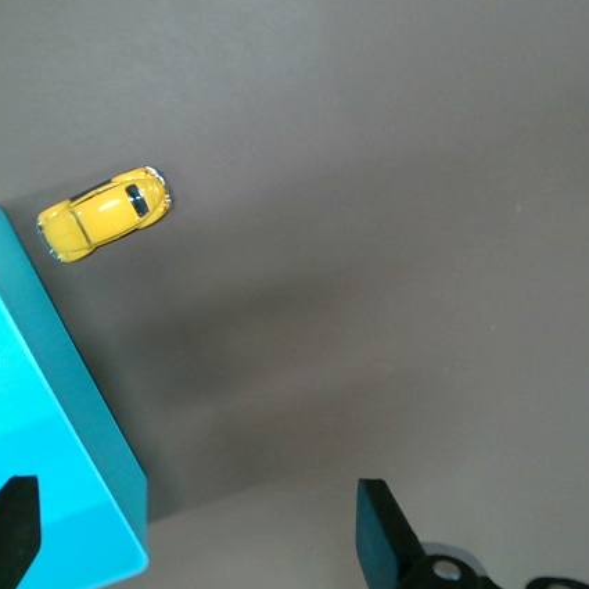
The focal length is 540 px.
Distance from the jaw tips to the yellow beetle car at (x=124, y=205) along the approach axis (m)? 0.258 meters.
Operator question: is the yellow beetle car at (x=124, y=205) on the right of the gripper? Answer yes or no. No.
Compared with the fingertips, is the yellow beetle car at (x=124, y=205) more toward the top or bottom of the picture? Top.
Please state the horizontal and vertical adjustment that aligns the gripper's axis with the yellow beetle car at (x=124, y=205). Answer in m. 0.075 meters to the left and 0.100 meters up.
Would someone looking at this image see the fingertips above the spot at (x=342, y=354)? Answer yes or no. No.
